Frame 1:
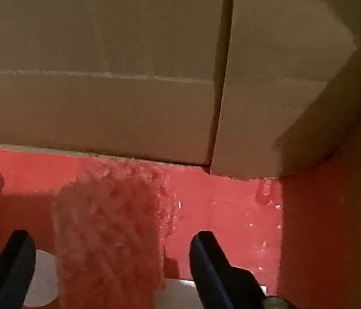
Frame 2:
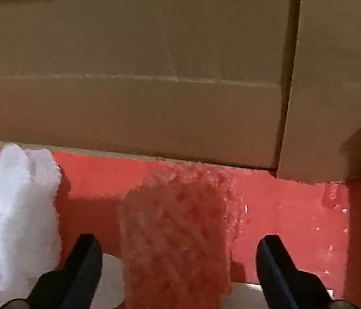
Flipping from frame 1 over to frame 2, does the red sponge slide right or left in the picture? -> right
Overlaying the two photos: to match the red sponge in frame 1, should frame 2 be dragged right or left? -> left
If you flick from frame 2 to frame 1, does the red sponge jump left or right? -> left
